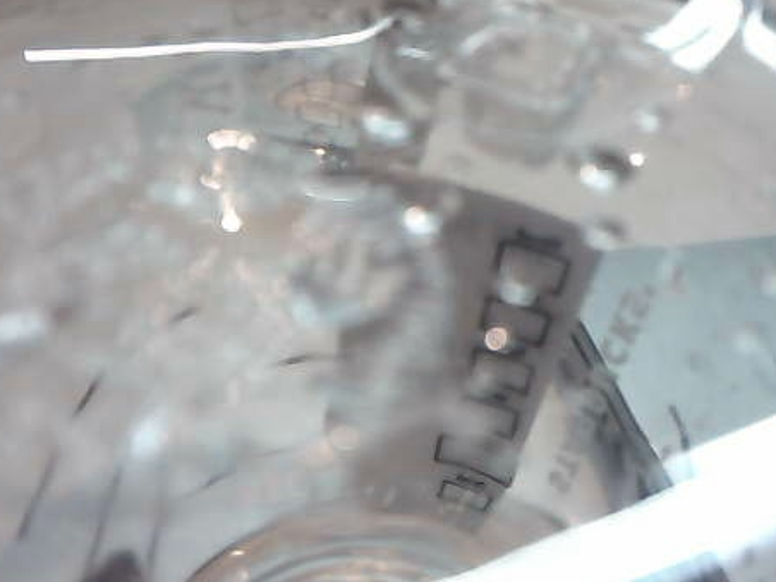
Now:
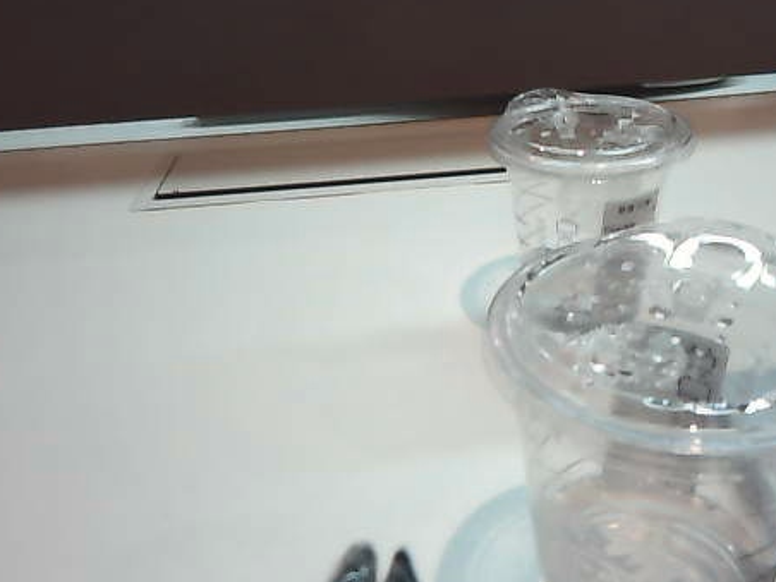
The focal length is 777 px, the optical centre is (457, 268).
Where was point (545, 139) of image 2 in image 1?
out of view
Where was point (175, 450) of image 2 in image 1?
out of view
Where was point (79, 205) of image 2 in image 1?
out of view
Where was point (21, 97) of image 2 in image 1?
out of view
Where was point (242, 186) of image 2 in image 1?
out of view
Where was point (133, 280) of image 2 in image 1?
out of view
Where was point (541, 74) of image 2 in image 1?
out of view
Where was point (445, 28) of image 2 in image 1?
out of view
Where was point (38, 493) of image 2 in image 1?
out of view
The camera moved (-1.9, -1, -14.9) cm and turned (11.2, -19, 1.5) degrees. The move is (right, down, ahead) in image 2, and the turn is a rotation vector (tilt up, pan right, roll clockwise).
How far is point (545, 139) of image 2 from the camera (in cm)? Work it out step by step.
In image 1: out of view, so can't triangulate
Estimated depth ~ 36.5 cm
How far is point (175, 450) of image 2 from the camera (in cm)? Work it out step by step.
In image 1: out of view, so can't triangulate
Estimated depth ~ 35.2 cm
